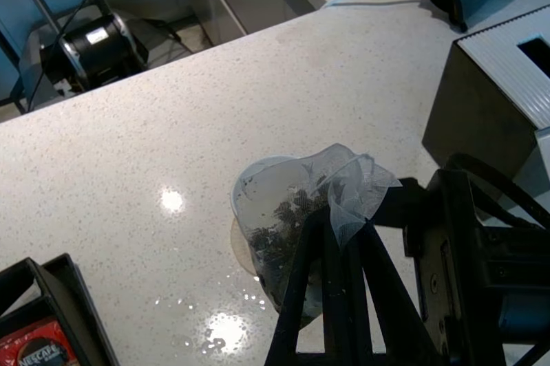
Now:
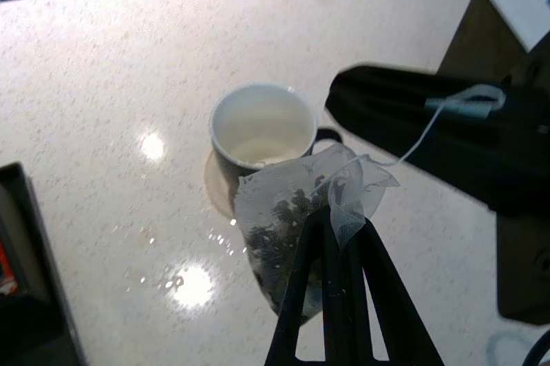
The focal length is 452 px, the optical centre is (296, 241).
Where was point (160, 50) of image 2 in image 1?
[176, 132]
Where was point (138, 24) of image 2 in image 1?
[154, 111]
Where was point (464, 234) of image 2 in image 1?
hidden
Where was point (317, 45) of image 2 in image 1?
[316, 105]
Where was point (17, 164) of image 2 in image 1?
[65, 255]
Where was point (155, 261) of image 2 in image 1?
[196, 326]
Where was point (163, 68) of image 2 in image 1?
[181, 148]
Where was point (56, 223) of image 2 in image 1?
[105, 303]
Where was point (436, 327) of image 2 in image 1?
hidden
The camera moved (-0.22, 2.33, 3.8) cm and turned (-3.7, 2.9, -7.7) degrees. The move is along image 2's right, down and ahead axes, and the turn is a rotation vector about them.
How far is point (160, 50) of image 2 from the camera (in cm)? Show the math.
Same point in image 1: (176, 132)
Lens distortion: small
Without the rotation = (176, 132) rotated by (3.7, -2.9, 7.7) degrees = (167, 82)
Disparity in y = 82 - 50 = 32 px
Pixels from centre = 82 - 241 = -159 px
Depth = (focal length * move down - pixels from centre * move ahead) / disparity = (452 * 2.33 - (-159) * 3.8) / 32 = (1053.16 - (-604.2)) / 32 = 1657.36 / 32 = 51.8 cm
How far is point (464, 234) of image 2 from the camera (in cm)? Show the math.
Same point in image 1: hidden, so can't triangulate
Estimated depth ≈ 46.0 cm
